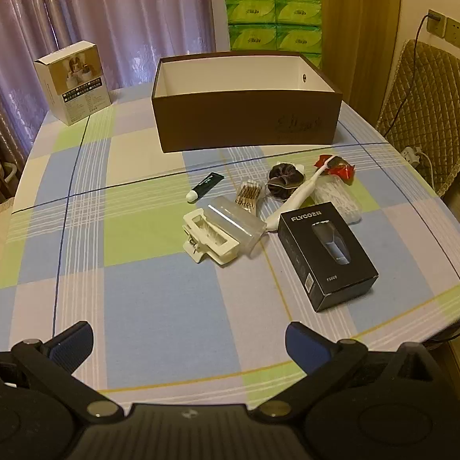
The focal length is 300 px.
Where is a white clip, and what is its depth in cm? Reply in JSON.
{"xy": [206, 238], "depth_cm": 38.1}
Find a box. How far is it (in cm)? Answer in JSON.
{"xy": [335, 270], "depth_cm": 30.7}
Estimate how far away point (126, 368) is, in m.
0.320
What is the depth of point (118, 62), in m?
0.804
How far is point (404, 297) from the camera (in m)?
0.333
